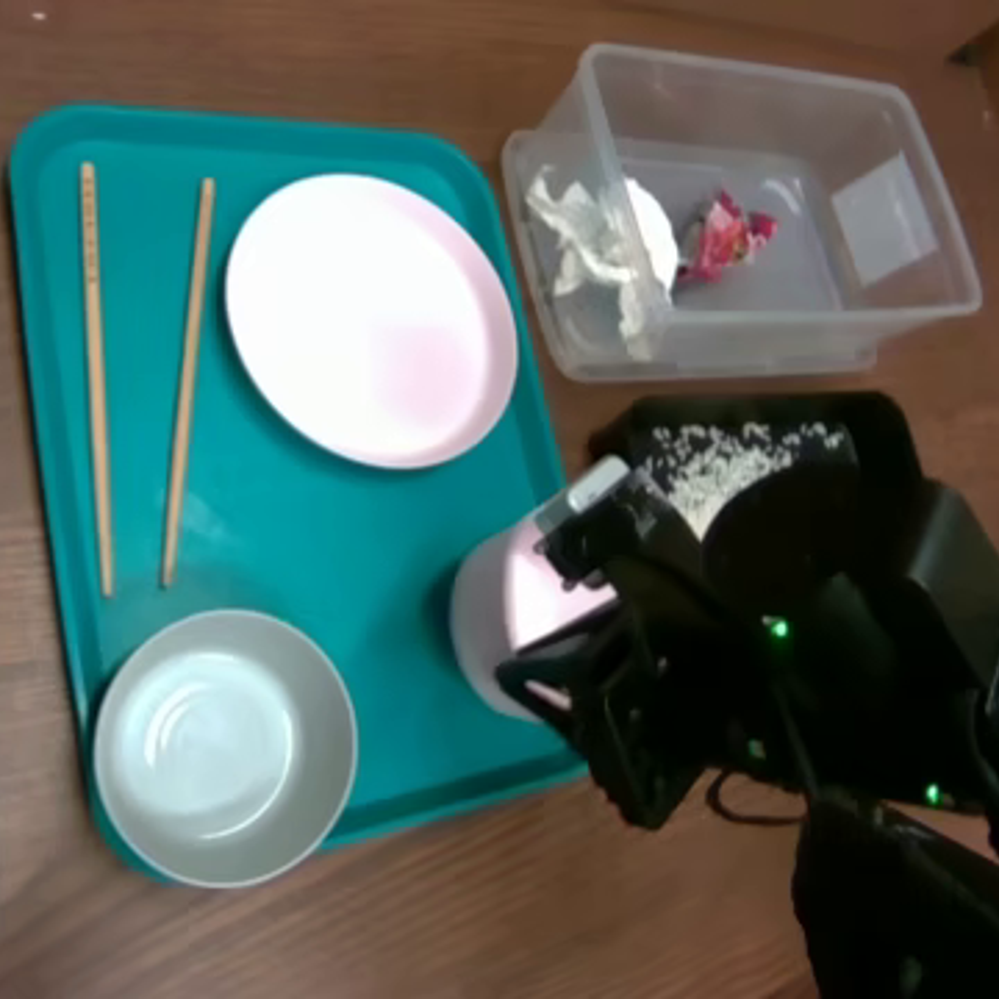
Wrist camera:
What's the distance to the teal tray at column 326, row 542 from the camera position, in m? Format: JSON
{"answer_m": 0.499}
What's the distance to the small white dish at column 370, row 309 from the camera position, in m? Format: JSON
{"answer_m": 0.545}
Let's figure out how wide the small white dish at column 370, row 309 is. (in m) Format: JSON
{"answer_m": 0.185}
